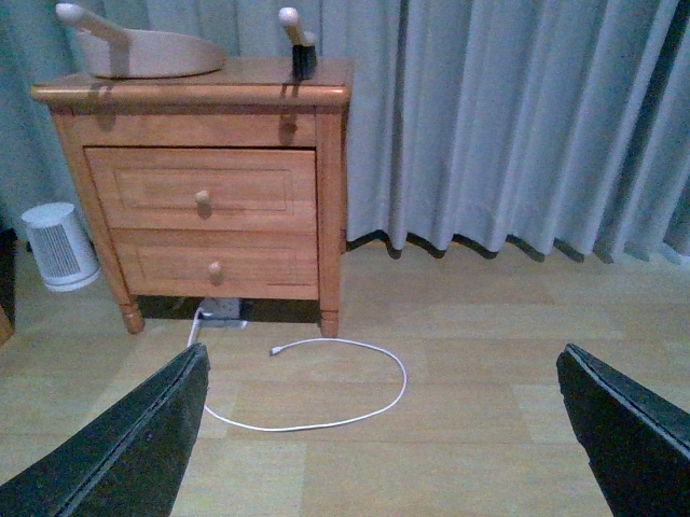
### Checking: how far is the surface at <363, 125> from my camera right now (cm)?
98.6 cm

### What's the z-distance of the surface at <674, 213> from the camera (cm)?
105.2 cm

### Say the depth of the surface at <677, 219>. (in cm)
105.4 cm

### Estimate the distance between the camera and the surface at <551, 126>. (in cm)
94.2 cm

### If I drew a straight line from the surface at <668, 28> to the surface at <677, 219>, how long would it be (cm)?
45.2 cm

### what is distance of the surface at <648, 83> to the camera
(in cm)
89.0 cm

### How far away from the viewer does the surface at <67, 138> sit (cm)?
68.4 cm

### Say how far the surface at <674, 213> is from the surface at <648, 83>. (in cm)
35.2 cm

